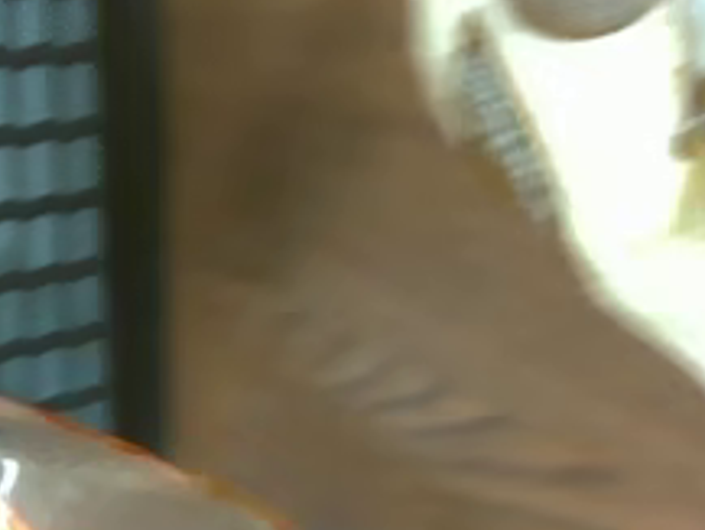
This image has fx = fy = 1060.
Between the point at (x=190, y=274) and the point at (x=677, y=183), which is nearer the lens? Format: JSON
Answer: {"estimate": "point at (x=677, y=183)"}
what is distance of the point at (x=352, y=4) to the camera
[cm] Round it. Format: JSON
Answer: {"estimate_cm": 40}
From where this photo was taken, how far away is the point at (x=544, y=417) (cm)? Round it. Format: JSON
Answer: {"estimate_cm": 34}
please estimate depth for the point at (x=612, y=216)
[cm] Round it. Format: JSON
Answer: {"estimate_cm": 24}
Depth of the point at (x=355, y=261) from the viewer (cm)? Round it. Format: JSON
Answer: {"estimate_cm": 42}
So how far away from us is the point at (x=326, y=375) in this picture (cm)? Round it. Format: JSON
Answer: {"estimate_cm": 44}
